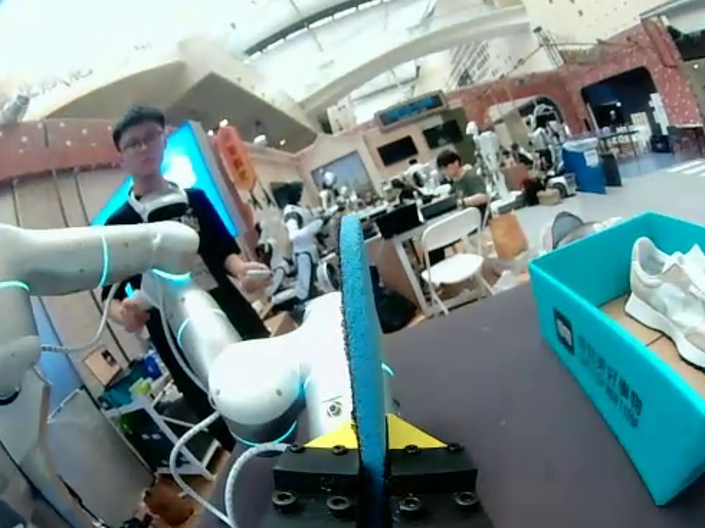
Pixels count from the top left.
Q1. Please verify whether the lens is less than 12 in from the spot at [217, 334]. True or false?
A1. False.

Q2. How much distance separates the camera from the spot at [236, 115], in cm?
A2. ~568.7 cm.

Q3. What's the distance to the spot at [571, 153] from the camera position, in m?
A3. ~3.301 m.

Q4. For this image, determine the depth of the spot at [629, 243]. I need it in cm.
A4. ~36.3 cm.

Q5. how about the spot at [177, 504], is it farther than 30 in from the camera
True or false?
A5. True.

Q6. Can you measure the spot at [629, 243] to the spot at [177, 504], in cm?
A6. ~239.3 cm.

